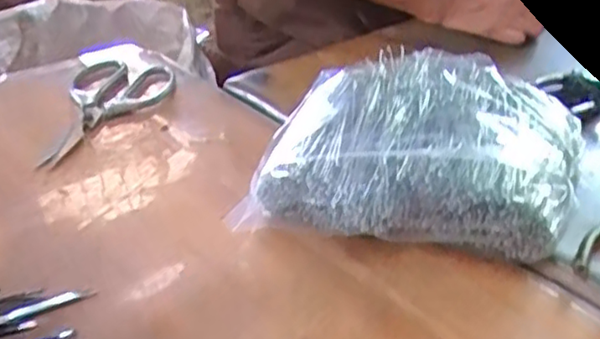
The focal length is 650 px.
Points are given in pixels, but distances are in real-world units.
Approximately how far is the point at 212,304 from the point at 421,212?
0.158 meters

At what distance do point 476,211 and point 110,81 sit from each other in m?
0.387

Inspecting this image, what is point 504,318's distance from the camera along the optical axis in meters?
0.422

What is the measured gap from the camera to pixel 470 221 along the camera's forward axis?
1.463 feet

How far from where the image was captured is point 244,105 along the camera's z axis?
617 millimetres

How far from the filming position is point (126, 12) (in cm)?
102.5

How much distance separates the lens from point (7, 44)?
0.854 m

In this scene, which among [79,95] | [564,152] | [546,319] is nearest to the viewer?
[546,319]

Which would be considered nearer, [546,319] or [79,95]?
[546,319]

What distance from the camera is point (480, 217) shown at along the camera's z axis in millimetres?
444

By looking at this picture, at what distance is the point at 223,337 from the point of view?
1.259ft

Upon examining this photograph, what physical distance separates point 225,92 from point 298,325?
0.291 meters

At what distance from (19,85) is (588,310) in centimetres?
52.1

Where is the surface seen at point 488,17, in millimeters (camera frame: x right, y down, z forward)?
(230, -185, 785)

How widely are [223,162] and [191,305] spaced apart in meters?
0.204

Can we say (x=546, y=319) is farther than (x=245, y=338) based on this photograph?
Yes

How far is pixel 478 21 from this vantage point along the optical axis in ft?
2.609

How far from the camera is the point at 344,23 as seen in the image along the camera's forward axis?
82.7 cm

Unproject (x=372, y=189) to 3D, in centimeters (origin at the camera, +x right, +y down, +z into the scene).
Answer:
(5.1, 1.4, 45.1)

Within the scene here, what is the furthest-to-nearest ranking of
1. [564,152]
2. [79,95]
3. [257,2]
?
[257,2] → [79,95] → [564,152]

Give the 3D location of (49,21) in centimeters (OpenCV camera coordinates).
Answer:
(-35.5, -21.0, 91.9)

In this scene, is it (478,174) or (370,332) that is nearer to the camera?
(370,332)

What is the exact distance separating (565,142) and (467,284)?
16.1 centimetres
